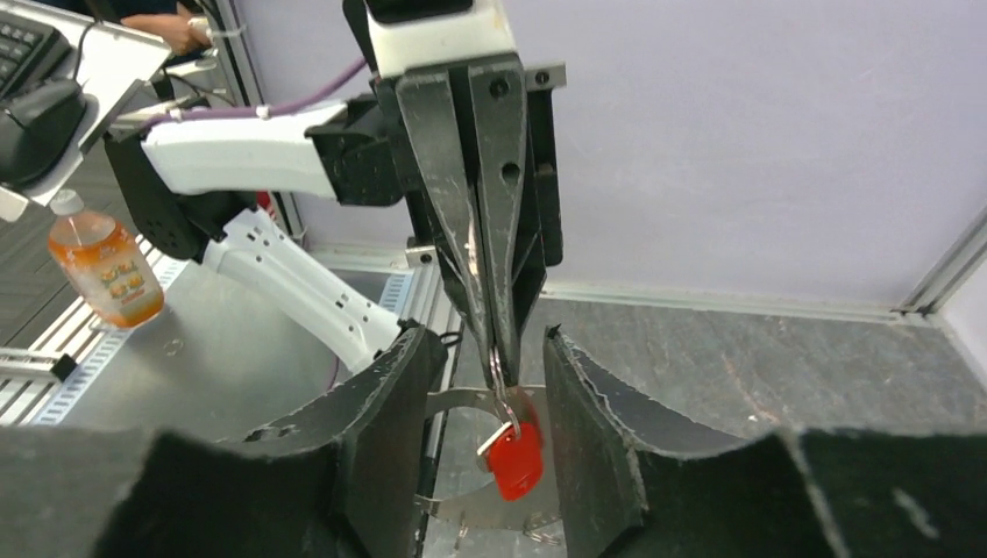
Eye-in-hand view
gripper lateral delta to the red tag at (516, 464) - right: 11 millimetres
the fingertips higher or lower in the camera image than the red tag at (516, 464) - higher
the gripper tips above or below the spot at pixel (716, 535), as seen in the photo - above
